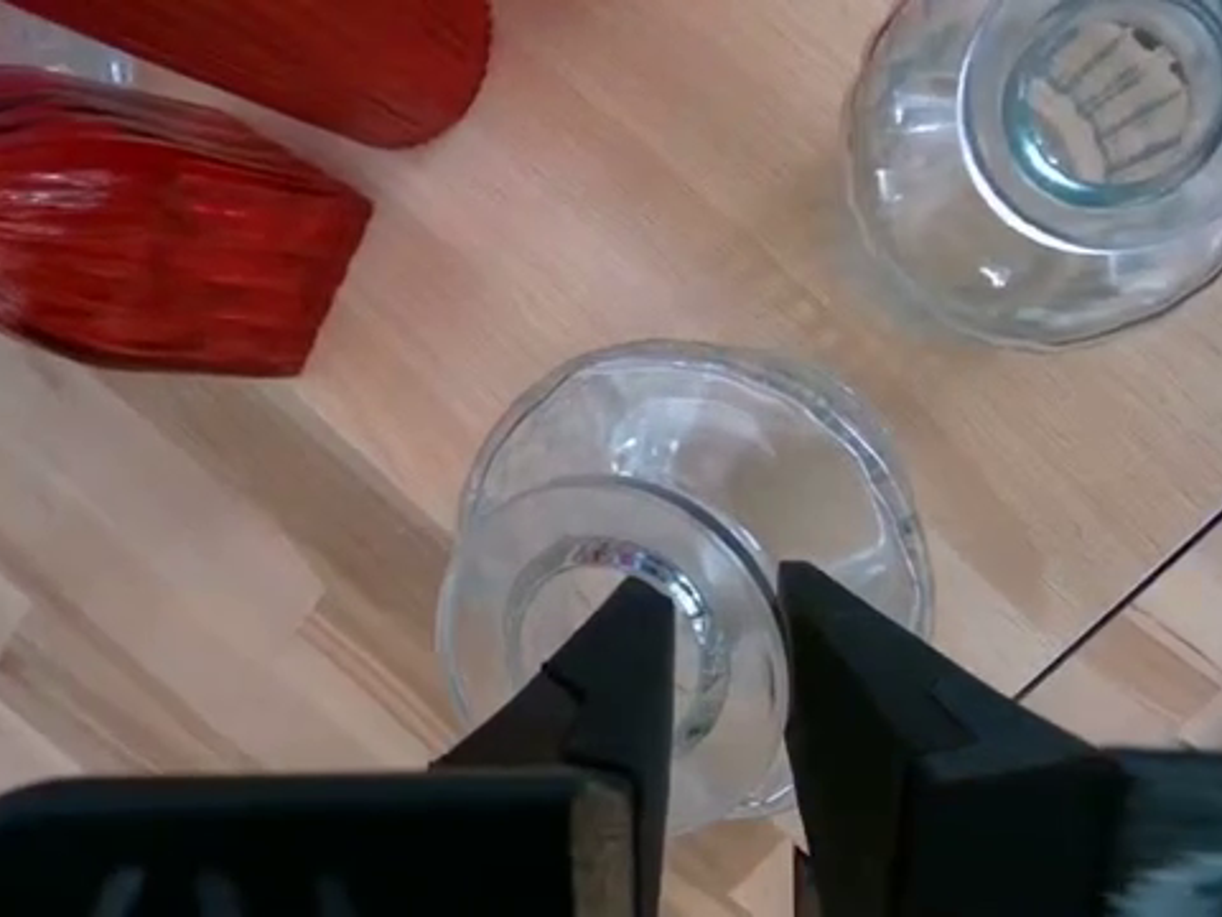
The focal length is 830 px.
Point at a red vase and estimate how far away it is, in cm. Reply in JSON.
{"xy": [108, 220], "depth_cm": 14.7}
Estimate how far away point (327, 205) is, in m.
0.196
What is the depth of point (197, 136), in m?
0.169
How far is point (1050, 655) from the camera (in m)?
0.198
